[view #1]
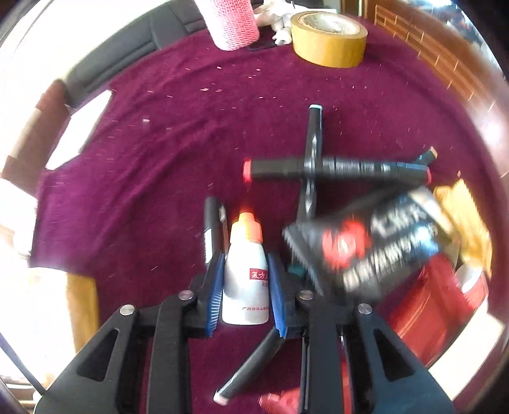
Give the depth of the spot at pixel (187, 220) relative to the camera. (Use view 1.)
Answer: 16.6cm.
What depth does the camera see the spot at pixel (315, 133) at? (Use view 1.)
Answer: 14.0cm.
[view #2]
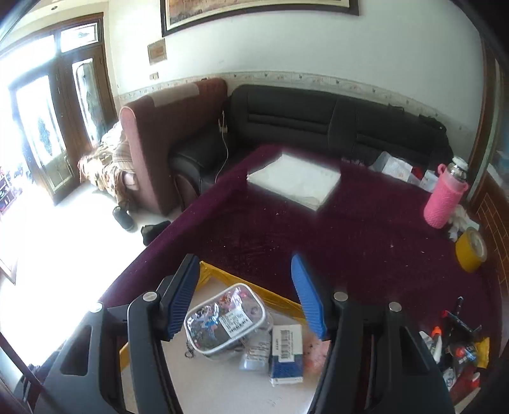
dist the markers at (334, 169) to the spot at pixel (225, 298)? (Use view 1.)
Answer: 10.6cm.
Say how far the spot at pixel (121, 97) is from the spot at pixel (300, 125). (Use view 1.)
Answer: 36.8cm.
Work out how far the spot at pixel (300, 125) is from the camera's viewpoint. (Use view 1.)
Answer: 17.1cm.
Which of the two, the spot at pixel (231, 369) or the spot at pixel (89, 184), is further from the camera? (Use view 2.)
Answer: The spot at pixel (89, 184).
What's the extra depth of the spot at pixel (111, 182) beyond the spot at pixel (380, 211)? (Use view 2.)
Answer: 103.5cm.
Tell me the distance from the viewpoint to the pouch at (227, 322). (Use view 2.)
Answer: 18.7cm.
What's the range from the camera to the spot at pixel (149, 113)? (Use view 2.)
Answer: 94.7cm.
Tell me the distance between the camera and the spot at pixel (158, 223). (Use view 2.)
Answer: 129.7cm.
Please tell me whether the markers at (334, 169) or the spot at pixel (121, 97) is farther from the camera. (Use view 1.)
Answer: The spot at pixel (121, 97).
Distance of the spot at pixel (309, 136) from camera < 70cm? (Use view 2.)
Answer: No.
